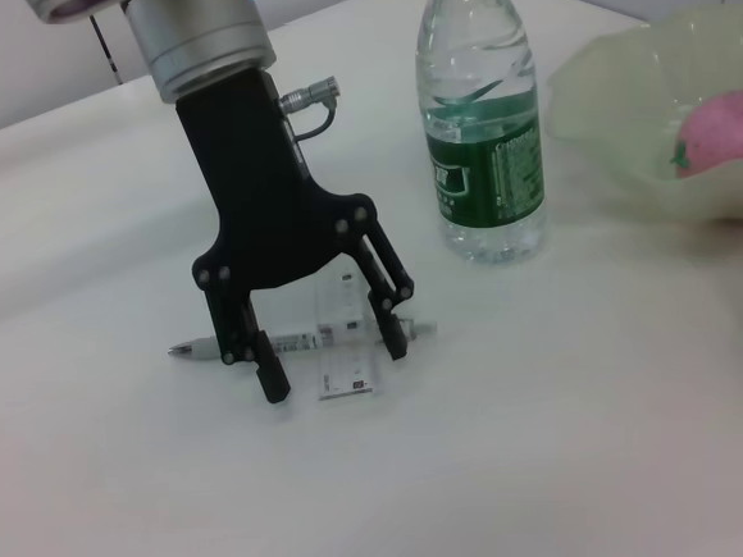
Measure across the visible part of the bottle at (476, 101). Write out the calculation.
Real span ~ 5.7 cm
Opposite edges: (420, 106), (535, 97)
Span in pixels = sqrt((535 - 420)**2 + (106 - 97)**2) = 115 px
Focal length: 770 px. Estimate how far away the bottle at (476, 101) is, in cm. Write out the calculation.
Depth = focal length * real span / span in pixels = 770 * 5.7 / 115 = 38.2 cm
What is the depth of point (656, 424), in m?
0.33
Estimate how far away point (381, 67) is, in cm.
69.7
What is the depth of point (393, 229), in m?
0.49
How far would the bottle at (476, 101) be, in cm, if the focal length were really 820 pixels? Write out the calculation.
Depth = focal length * real span / span in pixels = 820 * 5.7 / 115 = 40.6 cm
